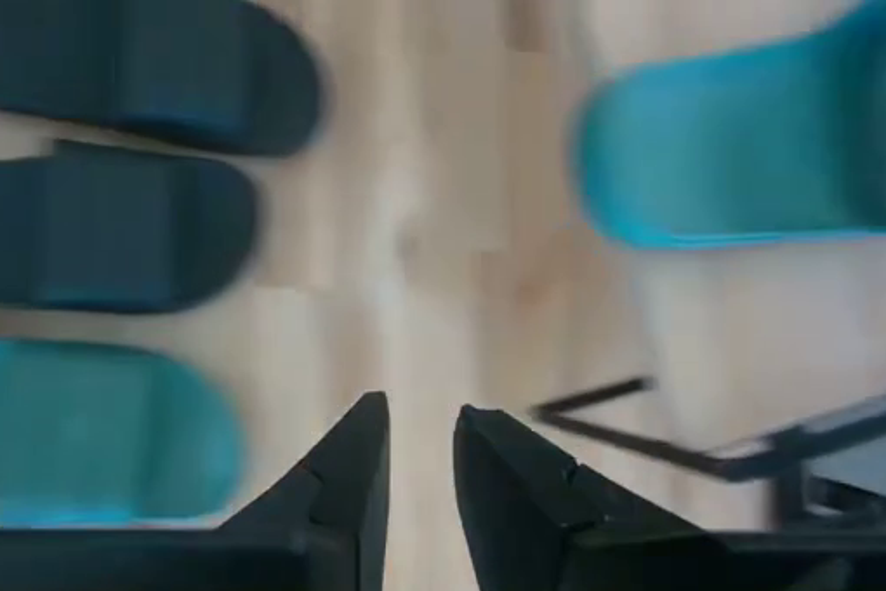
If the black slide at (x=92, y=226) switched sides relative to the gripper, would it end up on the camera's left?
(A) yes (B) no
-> (B) no
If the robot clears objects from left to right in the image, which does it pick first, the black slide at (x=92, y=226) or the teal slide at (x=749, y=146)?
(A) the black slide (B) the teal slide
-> (A) the black slide
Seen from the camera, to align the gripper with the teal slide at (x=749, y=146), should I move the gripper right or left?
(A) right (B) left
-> (A) right
